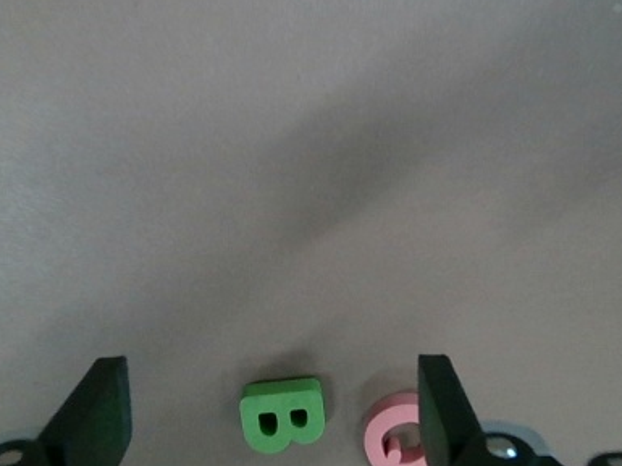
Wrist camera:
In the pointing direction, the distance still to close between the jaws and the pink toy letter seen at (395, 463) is 7 cm.
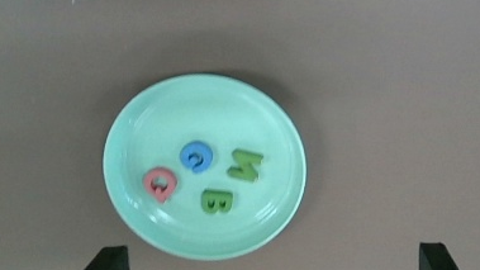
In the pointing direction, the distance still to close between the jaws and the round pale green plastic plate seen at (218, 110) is 32 cm.
